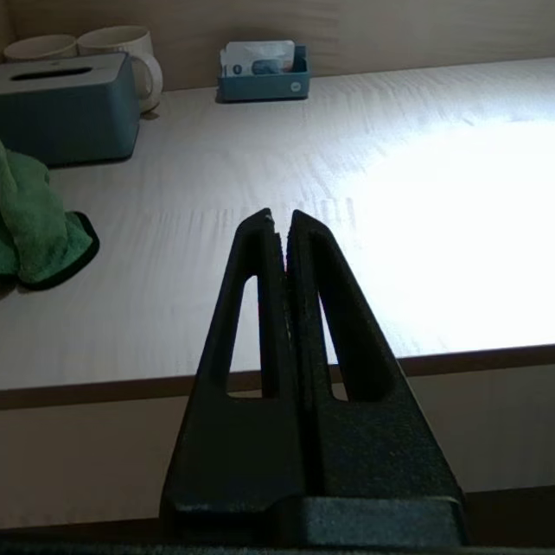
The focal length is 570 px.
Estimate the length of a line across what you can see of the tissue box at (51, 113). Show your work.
Real size ≈ 11.8 cm
Opposite edges: (46, 61), (56, 165)
Size in the image = √((56 − 46)² + (165 − 61)²) = 104 px
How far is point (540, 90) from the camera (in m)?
0.689
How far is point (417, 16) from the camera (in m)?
0.745
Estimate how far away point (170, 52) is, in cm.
75.9
